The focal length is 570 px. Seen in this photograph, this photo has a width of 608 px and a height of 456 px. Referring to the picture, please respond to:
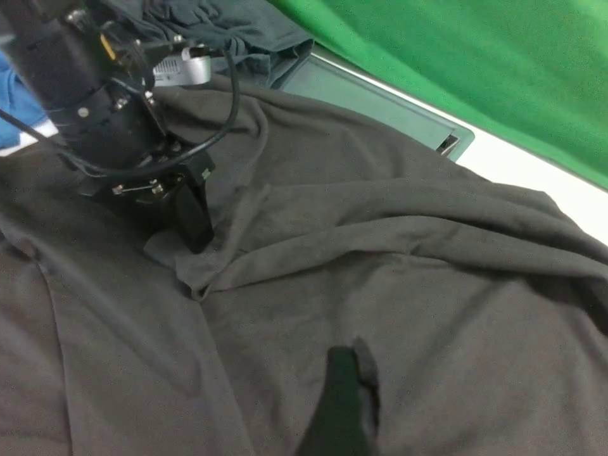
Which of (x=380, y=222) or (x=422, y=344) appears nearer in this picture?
(x=422, y=344)

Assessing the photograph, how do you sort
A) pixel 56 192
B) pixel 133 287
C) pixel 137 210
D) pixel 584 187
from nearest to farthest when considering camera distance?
pixel 137 210 → pixel 133 287 → pixel 56 192 → pixel 584 187

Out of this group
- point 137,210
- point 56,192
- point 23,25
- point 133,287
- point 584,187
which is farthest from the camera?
point 584,187

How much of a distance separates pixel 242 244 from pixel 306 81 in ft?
0.772

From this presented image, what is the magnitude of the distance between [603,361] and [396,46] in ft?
1.177

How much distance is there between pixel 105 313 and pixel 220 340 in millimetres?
87

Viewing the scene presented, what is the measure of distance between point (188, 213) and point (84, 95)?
4.11 inches

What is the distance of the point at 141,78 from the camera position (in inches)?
14.92

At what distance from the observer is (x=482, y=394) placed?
405 mm

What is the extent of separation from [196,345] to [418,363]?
0.160 meters

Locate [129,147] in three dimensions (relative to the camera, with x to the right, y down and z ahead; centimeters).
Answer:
(-11.1, -5.1, 36.5)

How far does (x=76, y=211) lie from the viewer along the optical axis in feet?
1.559

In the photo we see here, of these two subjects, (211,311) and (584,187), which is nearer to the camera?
(211,311)

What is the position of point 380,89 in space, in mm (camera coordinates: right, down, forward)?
(83, -149, 624)

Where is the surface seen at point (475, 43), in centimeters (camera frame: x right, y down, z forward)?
(16.2, -17.4, 55.3)

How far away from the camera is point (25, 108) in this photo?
545 millimetres

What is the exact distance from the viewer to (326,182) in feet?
1.697

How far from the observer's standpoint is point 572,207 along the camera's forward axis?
1.758ft

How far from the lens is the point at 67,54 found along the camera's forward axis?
1.084 feet

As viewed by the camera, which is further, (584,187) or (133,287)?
(584,187)

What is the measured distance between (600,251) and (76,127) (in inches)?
15.64

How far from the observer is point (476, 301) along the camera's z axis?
1.495 feet

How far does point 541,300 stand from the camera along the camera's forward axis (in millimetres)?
461
